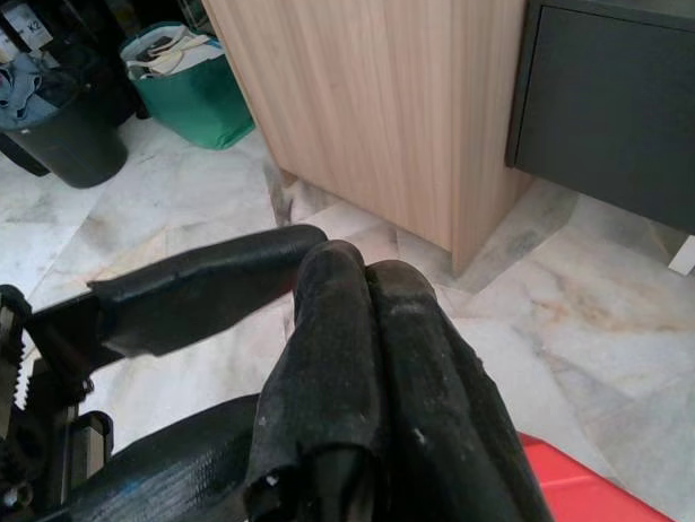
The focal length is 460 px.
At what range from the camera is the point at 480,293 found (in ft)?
3.299

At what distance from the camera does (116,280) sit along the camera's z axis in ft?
0.409

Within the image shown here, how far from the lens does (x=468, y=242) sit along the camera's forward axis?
38.03 inches

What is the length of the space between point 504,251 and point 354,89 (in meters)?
0.524

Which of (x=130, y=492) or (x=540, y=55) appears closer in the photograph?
(x=130, y=492)

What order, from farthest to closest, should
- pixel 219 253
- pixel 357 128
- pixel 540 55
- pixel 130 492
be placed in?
pixel 357 128, pixel 540 55, pixel 219 253, pixel 130 492

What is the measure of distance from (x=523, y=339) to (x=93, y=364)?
0.913 metres

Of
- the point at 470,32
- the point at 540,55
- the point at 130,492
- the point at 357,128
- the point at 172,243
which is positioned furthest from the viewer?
the point at 172,243

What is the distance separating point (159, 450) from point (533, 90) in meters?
0.812

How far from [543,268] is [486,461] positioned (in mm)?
1036

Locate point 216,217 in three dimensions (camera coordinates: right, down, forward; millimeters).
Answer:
(-376, -124, 1298)

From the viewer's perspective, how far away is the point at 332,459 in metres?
0.060

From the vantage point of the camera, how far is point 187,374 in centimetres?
103.3

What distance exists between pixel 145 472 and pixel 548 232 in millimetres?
1106

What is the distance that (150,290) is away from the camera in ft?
0.402

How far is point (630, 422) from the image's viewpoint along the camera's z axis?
813 mm

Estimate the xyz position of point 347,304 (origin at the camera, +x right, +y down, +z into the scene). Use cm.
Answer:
(0.0, 0.6, 6.8)

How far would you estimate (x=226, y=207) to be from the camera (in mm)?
1313

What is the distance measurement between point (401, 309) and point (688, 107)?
2.457 feet

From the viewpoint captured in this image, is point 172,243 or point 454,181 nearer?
point 454,181

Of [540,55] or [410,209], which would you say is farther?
[410,209]

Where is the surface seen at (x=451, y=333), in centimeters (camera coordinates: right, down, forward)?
(1.6, 1.1, 6.8)

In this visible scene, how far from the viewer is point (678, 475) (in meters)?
0.757
